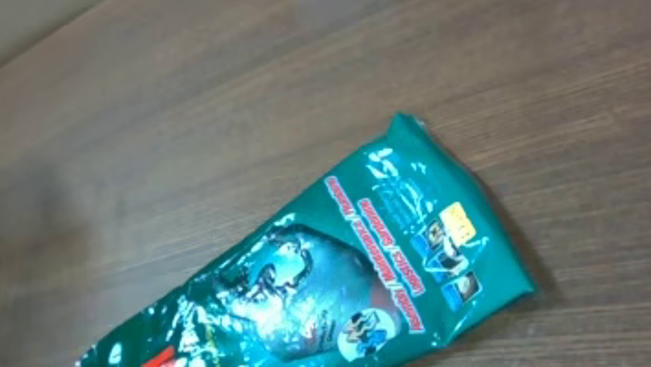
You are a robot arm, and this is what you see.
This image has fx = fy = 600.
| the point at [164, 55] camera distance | 57.7 centimeters |
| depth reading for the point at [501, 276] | 28.6 centimeters |
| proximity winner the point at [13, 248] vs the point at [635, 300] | The point at [635, 300] |
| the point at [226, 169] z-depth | 44.8 centimeters |
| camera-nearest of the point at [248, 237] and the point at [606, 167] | The point at [606, 167] |
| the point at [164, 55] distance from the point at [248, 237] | 27.4 centimeters |
